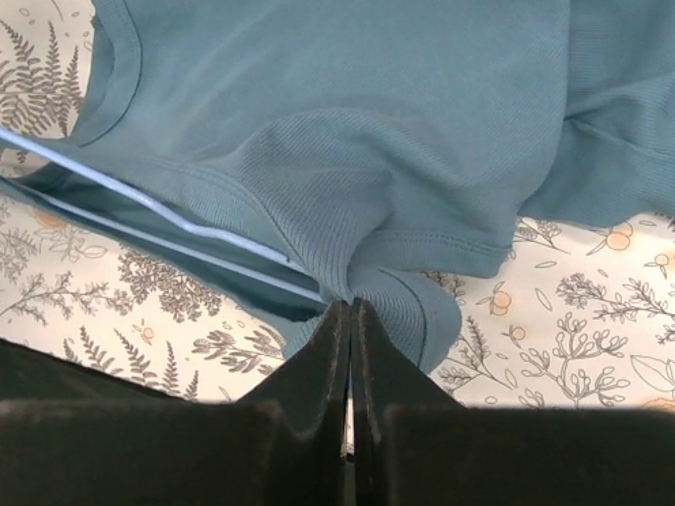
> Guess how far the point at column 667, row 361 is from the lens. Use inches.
The point at column 667, row 361 sits about 10.4 in away.
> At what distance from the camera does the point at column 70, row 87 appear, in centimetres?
The depth is 36.2 cm.
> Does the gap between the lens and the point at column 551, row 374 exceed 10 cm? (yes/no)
yes
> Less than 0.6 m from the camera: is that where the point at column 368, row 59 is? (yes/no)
yes
